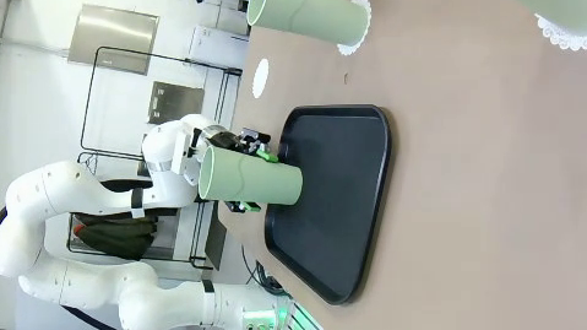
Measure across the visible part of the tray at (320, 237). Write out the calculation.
True span ≈ 26.6 cm
Edges: (308, 285), (343, 106)
Span in pixels = sqrt((343 - 308)^2 + (285 - 106)^2) = 182 px
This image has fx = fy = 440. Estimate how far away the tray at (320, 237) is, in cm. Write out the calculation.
Depth = focal length * true span / span in pixels = 440 * 26.6 / 182 = 64.3 cm
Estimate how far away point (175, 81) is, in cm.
415.6
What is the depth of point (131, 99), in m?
4.079
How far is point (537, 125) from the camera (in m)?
0.307
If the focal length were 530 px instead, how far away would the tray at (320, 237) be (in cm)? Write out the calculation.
Depth = focal length * true span / span in pixels = 530 * 26.6 / 182 = 77.5 cm
